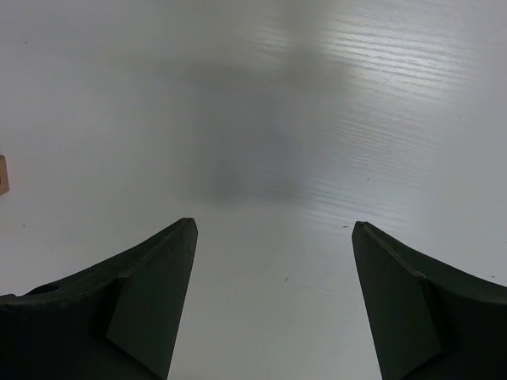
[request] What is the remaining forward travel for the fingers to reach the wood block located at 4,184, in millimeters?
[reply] 82 millimeters
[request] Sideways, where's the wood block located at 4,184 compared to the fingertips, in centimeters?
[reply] left: 20.3 centimeters
